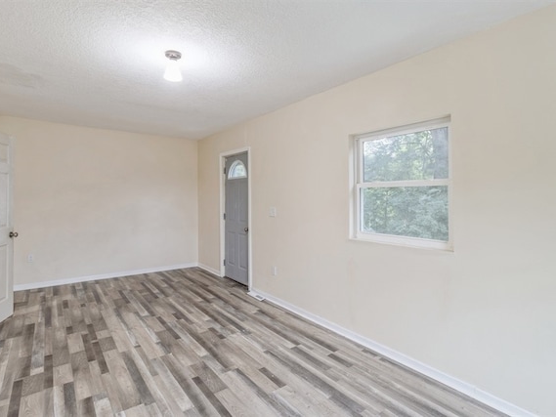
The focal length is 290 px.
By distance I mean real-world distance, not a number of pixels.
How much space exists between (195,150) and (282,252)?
317cm

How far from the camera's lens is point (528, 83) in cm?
183

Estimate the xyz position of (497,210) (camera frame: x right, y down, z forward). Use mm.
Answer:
(1433, 13, 1958)

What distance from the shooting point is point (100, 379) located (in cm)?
211

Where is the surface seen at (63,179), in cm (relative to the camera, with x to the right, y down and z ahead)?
(-335, -46, 439)

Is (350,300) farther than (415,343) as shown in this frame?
Yes

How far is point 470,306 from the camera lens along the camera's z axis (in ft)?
6.80

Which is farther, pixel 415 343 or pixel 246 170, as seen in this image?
pixel 246 170

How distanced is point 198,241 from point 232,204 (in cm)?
143

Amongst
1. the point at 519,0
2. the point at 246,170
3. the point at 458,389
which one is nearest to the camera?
the point at 519,0

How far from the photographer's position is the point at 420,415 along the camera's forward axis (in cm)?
185

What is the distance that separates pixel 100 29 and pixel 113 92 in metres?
1.26

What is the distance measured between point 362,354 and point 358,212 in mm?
1281

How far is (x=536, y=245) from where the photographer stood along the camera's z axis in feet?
5.92

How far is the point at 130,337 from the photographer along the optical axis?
9.09 feet

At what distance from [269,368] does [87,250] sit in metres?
3.86

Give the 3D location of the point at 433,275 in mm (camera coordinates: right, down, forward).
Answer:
(1183, 515, 2268)

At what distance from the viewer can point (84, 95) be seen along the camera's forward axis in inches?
123

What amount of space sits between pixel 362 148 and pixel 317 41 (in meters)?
1.13

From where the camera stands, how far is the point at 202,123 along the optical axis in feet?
14.5

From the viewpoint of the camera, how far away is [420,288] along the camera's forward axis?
234 centimetres

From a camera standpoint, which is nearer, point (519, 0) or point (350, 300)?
point (519, 0)

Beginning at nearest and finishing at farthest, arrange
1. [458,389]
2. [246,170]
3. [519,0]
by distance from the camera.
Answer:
[519,0] < [458,389] < [246,170]
